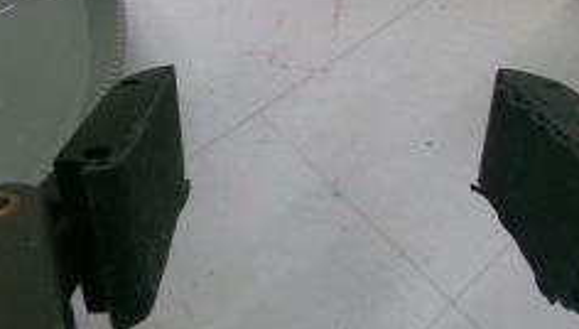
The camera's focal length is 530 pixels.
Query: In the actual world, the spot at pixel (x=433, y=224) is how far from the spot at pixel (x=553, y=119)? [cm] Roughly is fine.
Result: 9
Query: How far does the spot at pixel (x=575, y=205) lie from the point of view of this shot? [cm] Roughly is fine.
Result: 8
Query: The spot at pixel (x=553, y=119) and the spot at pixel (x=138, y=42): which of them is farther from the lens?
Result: spot at pixel (x=138, y=42)
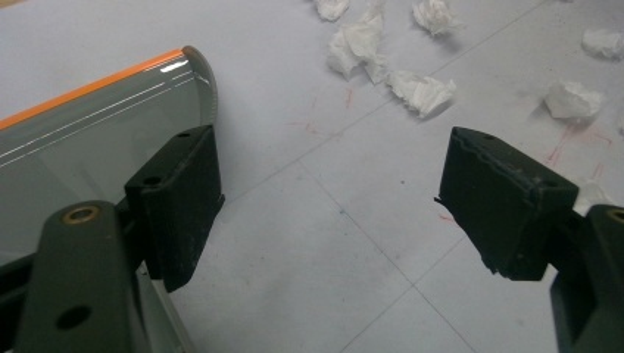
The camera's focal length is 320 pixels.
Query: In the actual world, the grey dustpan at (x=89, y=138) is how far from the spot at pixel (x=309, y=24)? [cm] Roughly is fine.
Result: 18
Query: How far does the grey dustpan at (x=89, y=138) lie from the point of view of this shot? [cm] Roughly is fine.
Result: 20
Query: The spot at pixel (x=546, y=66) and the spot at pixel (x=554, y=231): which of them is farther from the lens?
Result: spot at pixel (x=546, y=66)
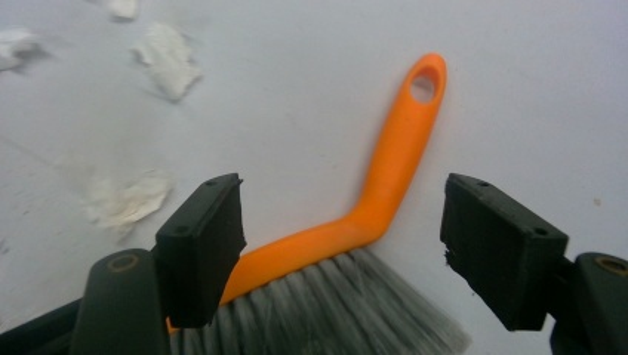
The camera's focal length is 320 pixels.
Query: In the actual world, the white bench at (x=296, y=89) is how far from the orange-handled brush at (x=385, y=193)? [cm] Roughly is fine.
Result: 8
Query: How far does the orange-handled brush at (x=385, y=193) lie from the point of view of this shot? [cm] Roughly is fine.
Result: 16
